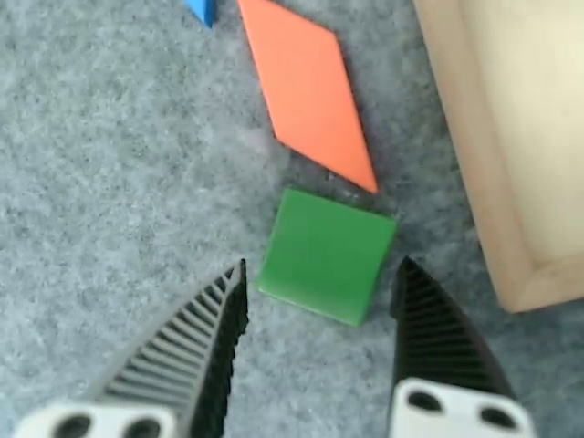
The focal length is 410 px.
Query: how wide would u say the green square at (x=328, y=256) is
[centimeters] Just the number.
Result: 3.5
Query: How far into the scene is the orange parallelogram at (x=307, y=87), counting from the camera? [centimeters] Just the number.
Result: 12.3
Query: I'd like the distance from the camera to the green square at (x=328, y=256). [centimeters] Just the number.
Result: 12.6
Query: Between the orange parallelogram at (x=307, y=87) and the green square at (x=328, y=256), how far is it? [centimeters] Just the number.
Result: 5.2
